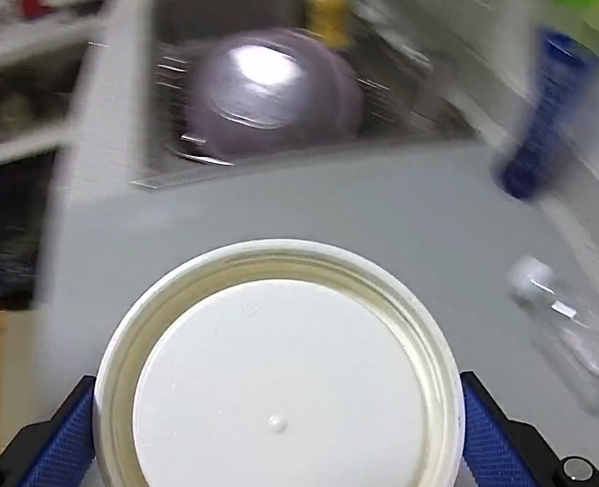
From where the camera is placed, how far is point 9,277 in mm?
1121

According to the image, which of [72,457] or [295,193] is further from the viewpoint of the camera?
[295,193]

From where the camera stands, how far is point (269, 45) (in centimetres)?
46.8

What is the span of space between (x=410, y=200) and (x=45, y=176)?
1.201 meters

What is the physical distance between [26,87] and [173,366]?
57.21 inches

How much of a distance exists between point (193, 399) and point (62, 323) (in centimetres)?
27.2

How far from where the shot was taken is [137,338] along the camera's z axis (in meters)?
0.107

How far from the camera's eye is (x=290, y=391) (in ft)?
0.337

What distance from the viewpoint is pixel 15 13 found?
3.299 feet

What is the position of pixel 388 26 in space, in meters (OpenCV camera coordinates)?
(0.165, -0.392, 0.701)

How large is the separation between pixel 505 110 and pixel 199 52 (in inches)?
18.62

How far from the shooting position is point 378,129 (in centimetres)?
50.0

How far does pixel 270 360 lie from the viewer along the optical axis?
0.106 metres

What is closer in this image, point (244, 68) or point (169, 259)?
point (169, 259)

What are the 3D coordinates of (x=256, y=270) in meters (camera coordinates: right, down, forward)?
(-0.011, 0.007, 0.116)

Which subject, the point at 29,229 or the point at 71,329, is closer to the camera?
the point at 71,329

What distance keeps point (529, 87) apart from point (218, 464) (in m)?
0.520

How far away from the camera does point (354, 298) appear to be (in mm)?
114

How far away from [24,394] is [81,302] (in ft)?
3.437

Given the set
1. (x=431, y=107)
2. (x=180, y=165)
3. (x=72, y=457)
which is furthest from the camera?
(x=431, y=107)

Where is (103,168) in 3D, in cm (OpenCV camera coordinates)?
(-21.5, -8.5, 43.7)

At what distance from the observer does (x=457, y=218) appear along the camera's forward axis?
0.398 metres

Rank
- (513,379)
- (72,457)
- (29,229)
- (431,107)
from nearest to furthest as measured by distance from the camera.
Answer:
(72,457), (513,379), (431,107), (29,229)
